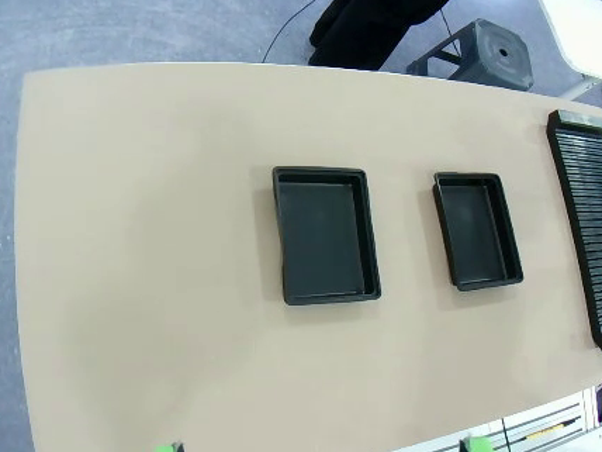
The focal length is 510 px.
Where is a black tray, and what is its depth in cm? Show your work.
Pixel: (329, 266)
Endpoints: (320, 168), (333, 301)
Size in pixels = sqrt((333 - 320)^2 + (301 - 168)^2) = 134 px
Actual size ≈ 18.7 cm
Distance = focal length * actual size / size in pixels = 510 * 18.7 / 134 = 71.2 cm
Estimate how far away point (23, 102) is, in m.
0.579
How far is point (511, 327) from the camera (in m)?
0.806
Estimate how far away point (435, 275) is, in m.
0.766
